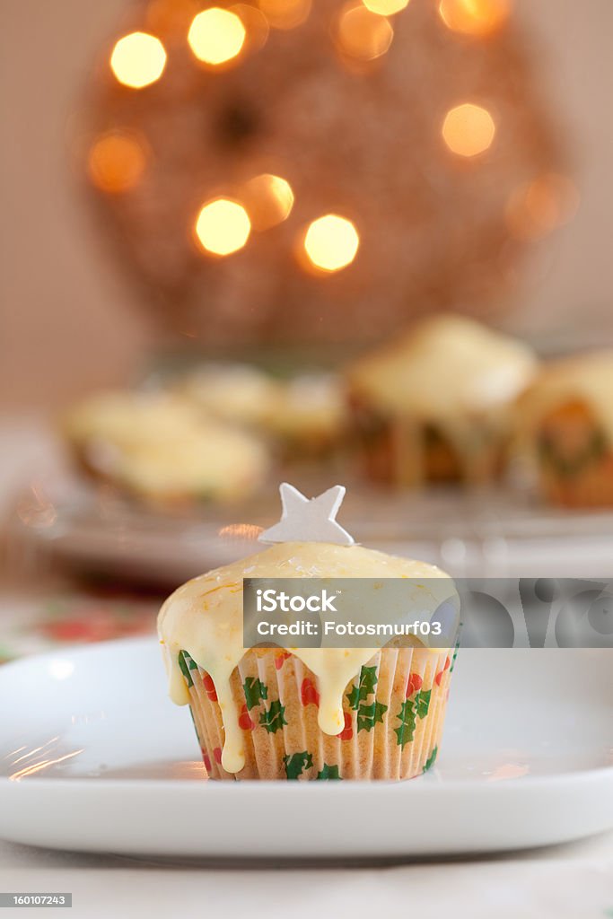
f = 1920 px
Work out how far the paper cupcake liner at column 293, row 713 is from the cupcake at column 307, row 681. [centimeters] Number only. 0.8
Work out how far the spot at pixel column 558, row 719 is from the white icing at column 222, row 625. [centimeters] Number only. 8.9
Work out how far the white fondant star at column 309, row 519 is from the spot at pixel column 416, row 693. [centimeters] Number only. 4.8
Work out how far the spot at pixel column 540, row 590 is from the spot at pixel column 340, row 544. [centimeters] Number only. 19.9
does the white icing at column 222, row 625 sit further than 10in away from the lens Yes.
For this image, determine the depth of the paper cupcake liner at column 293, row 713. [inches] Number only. 17.2
